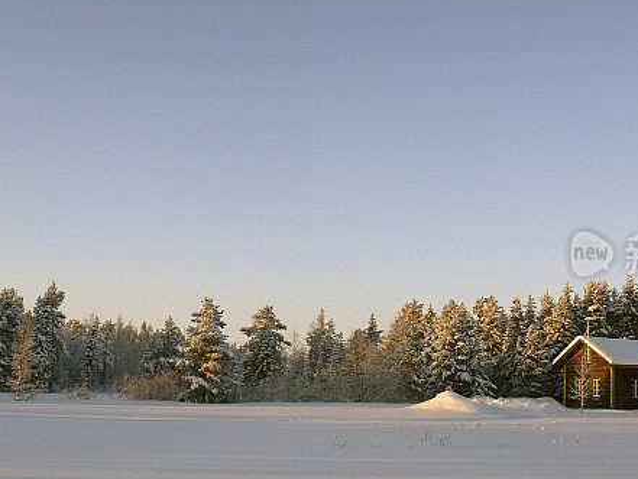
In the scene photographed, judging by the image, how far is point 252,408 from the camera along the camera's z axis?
112 feet

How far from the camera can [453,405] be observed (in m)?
36.6

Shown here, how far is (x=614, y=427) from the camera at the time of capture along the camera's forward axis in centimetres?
2687

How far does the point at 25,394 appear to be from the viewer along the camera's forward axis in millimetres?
43987

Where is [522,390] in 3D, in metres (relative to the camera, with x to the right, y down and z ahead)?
(15.98, 11.81, 55.86)

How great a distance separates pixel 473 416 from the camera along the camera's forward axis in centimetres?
3272

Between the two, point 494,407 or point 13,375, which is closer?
point 494,407

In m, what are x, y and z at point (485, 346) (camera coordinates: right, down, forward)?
(12.88, 8.31, 55.27)

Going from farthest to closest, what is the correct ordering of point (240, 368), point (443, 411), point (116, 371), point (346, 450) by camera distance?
point (116, 371) > point (240, 368) > point (443, 411) > point (346, 450)

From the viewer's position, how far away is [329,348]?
3011 inches

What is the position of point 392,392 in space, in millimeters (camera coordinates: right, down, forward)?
(5348, 11146, 51646)

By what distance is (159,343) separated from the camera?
62945 millimetres

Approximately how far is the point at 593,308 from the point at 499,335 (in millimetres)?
12558

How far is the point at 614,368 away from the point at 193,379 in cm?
2856

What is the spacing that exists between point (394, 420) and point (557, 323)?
37.0 meters

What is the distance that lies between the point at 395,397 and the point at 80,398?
877 inches

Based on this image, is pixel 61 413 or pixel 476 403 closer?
pixel 61 413

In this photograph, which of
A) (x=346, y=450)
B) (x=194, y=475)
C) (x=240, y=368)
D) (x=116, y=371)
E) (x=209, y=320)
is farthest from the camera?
(x=116, y=371)

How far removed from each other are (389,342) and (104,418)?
130 feet

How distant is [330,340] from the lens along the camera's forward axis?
7762 centimetres

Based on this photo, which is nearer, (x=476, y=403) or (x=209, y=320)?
(x=476, y=403)

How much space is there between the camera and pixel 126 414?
27470 mm

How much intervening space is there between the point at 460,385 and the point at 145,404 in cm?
2555
